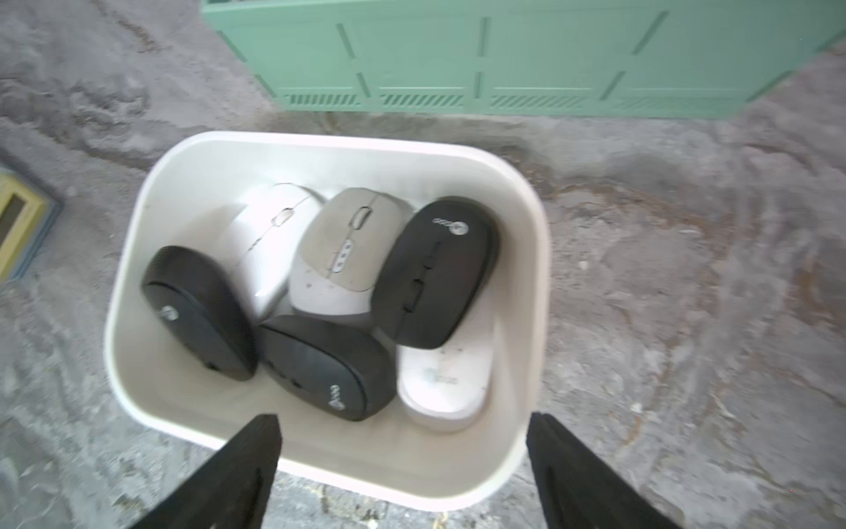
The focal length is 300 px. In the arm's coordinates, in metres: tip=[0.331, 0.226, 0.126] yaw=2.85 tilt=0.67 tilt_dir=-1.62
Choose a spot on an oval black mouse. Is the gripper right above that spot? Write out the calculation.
Oval black mouse: pixel (186, 287)
Spot straight below the gripper: (433, 379)
Offset right in the picture ~ -0.148 m
Offset up in the picture ~ 0.048 m
Picture right, in the arm's axes = (cos(yaw), sin(yaw)) = (cos(2.85), sin(2.85)) = (-0.958, 0.287)
Picture up, in the arm's axes = (-sin(yaw), cos(yaw)) = (-0.287, -0.958)
Move = offset right * picture right + offset up * picture up = -0.148 * (-0.958, 0.287) + 0.048 * (-0.287, -0.958) = (0.128, -0.088) m
Target = tip + move = (0.331, 0.226) + (0.128, -0.088) = (0.459, 0.138) m
Distance to move = sqrt(0.128**2 + (-0.088)**2) = 0.155 m
Lined up (within 0.02 m)? 0.155 >= 0.02, so no
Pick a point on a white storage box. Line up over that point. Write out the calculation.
White storage box: pixel (157, 386)
Spot straight below the gripper: (433, 379)
Offset right in the picture ~ -0.169 m
Offset up in the picture ~ -0.008 m
Picture right, in the arm's axes = (cos(yaw), sin(yaw)) = (cos(2.85), sin(2.85)) = (-0.958, 0.287)
Picture up, in the arm's axes = (-sin(yaw), cos(yaw)) = (-0.287, -0.958)
Move = offset right * picture right + offset up * picture up = -0.169 * (-0.958, 0.287) + (-0.008) * (-0.287, -0.958) = (0.164, -0.041) m
Target = tip + move = (0.331, 0.226) + (0.164, -0.041) = (0.495, 0.185) m
Distance to move = sqrt(0.164**2 + (-0.041)**2) = 0.169 m
Lined up before moving (within 0.02 m)? 0.169 >= 0.02, so no
